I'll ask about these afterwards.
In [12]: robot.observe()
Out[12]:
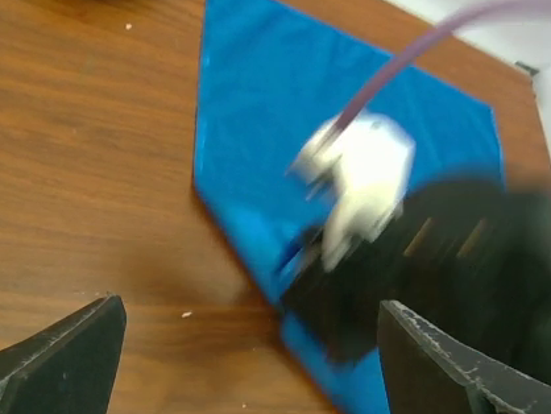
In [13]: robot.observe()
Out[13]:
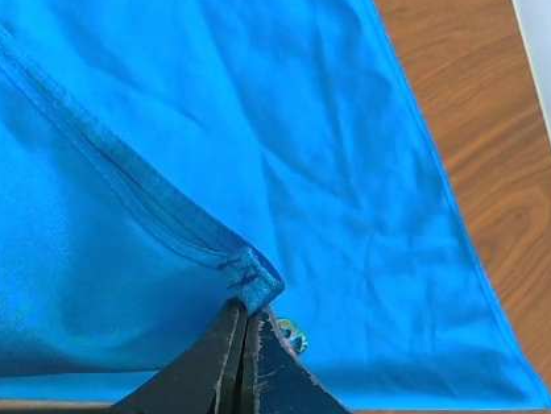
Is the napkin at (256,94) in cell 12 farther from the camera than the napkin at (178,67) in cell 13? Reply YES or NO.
YES.

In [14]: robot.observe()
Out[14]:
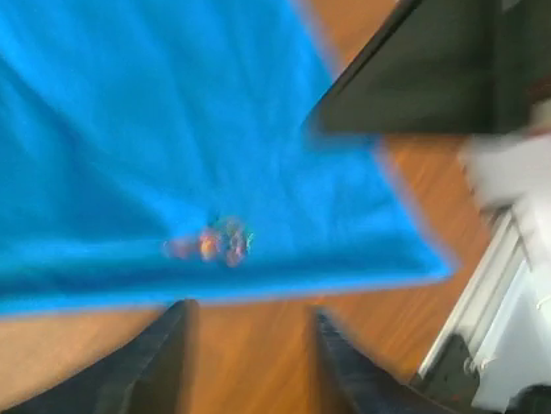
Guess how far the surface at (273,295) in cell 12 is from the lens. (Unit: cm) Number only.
46.5

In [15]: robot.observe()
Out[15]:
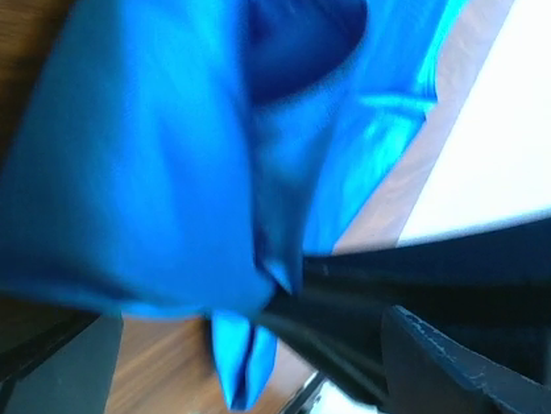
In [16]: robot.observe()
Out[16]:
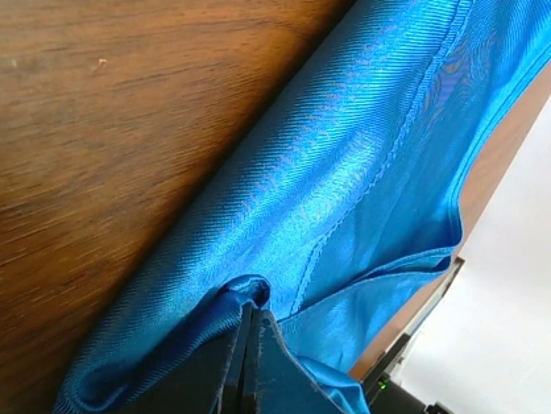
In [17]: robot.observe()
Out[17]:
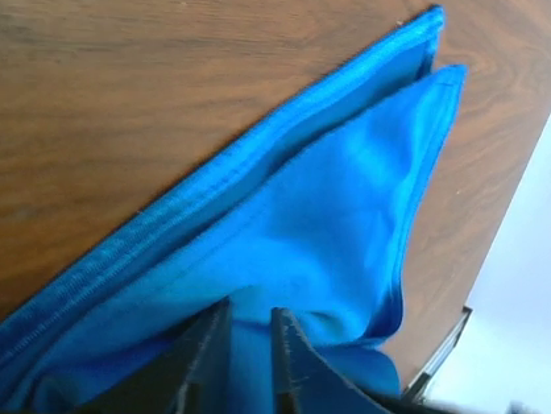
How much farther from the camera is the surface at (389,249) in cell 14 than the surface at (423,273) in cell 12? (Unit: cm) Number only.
21.5

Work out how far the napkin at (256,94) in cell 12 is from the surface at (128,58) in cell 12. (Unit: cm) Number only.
13.5

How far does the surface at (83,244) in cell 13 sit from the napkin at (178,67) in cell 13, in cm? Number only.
10.1

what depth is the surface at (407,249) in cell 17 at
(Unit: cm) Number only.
32.4

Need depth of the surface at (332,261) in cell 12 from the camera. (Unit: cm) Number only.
30.4

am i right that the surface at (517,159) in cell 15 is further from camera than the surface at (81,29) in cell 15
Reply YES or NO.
YES.

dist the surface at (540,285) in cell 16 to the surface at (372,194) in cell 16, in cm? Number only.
61.6

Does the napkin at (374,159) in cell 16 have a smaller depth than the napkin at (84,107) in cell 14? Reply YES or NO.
YES.

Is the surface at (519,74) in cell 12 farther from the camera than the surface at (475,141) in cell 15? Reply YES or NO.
YES.

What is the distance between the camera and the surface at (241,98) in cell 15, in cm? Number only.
12.4

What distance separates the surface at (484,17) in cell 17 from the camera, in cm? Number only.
26.1

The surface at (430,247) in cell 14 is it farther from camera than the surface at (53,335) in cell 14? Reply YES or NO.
YES.

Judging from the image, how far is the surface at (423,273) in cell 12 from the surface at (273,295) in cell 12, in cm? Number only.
25.2

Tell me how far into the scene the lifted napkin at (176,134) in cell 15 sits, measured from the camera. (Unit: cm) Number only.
11.0

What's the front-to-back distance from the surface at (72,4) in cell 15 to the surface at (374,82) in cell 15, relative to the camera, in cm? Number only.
17.0

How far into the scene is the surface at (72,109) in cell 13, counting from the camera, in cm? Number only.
23.4

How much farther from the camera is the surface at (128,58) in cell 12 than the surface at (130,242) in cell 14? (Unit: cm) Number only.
19.5

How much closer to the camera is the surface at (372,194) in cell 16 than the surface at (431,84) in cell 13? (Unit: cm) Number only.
16.6

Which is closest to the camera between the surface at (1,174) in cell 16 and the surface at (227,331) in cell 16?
surface at (1,174) in cell 16

